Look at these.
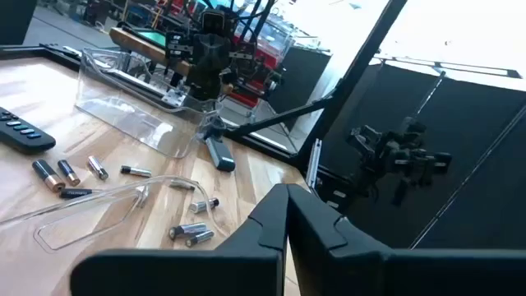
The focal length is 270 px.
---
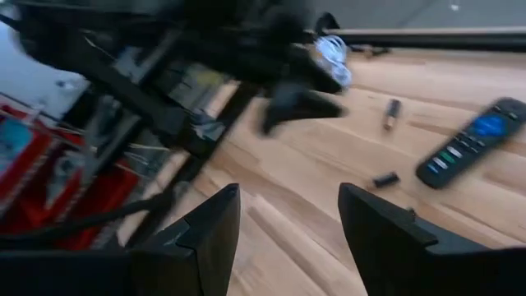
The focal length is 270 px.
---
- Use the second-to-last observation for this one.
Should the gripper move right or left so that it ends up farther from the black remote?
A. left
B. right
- B
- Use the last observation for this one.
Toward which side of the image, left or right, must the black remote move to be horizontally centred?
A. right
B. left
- B
